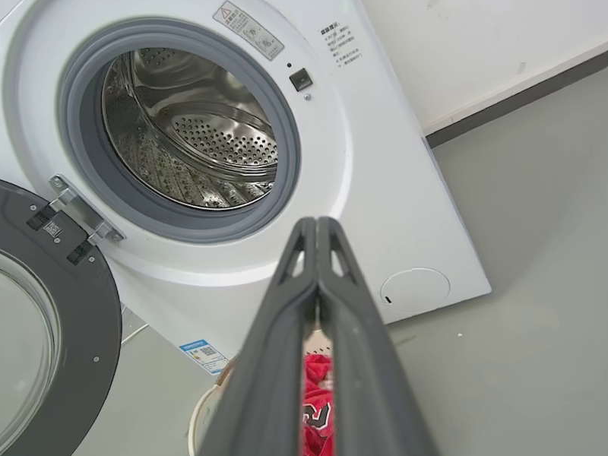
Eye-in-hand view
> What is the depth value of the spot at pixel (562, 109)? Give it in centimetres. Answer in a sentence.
In camera coordinates, the spot at pixel (562, 109) has a depth of 90.0 centimetres.
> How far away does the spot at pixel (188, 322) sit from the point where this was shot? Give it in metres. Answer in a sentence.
Measured from the camera, the spot at pixel (188, 322) is 0.741 metres away.
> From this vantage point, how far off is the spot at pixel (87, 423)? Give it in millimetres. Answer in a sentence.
From where the picture was taken, the spot at pixel (87, 423) is about 572 millimetres away.
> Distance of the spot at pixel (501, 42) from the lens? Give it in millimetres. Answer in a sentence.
The distance between the lens and the spot at pixel (501, 42) is 907 millimetres.
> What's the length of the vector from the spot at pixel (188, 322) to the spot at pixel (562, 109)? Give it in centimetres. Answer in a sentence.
Measured point to point, the spot at pixel (188, 322) and the spot at pixel (562, 109) are 100.8 centimetres apart.
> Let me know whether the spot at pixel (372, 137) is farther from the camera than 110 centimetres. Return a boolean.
false
